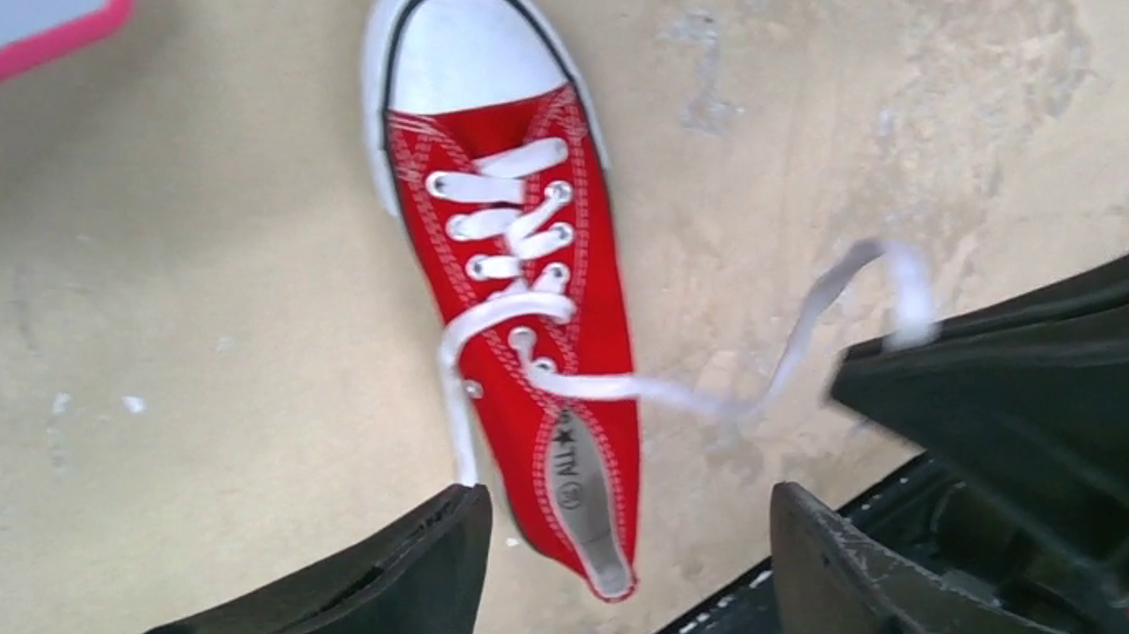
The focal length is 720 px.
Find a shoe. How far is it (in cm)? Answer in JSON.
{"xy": [485, 148], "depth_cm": 26.3}
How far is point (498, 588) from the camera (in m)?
0.350
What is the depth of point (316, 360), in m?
0.289
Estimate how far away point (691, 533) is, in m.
0.396
